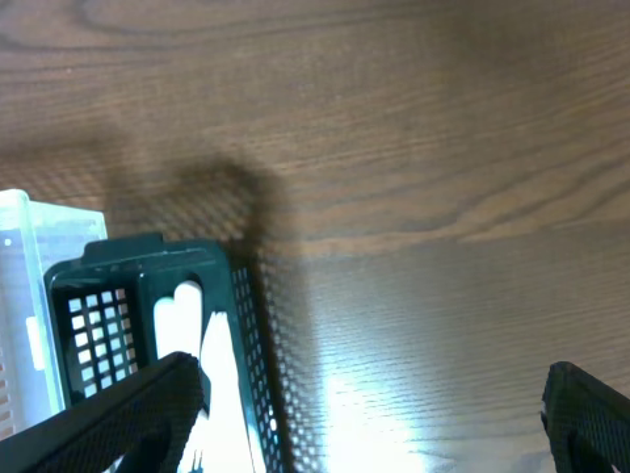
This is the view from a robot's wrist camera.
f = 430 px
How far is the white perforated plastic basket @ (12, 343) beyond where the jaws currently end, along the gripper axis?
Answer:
Something like 8.6 inches.
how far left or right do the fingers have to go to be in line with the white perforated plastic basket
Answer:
Best guess: 12.2 inches to the left.
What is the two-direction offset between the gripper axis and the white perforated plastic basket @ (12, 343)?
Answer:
It's 12.2 inches to the left and 6.6 inches down in the gripper's frame.
